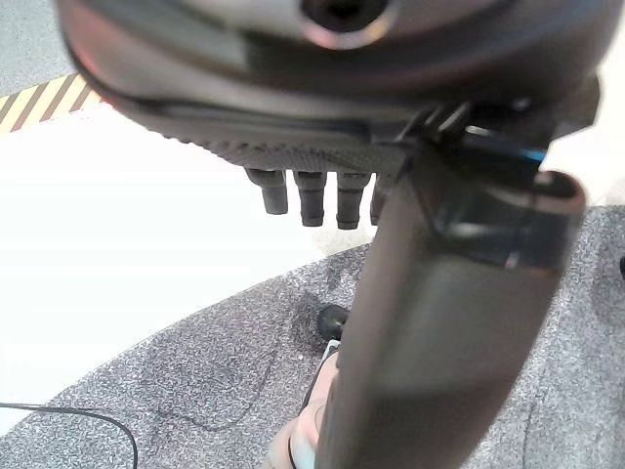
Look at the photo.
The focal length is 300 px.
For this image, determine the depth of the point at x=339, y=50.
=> 7.1 cm.
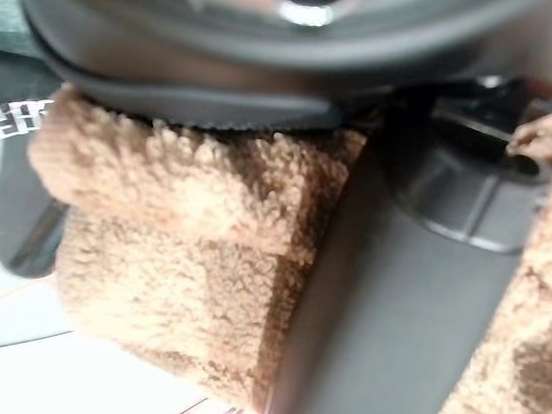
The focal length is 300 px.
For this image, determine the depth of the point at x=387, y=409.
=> 6.5 cm.
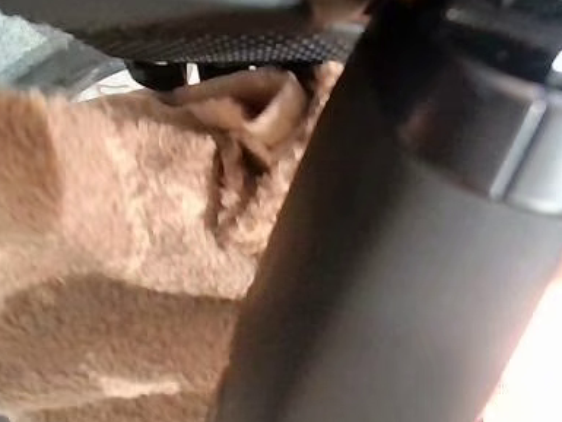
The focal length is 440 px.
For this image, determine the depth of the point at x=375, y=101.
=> 6.0 cm.
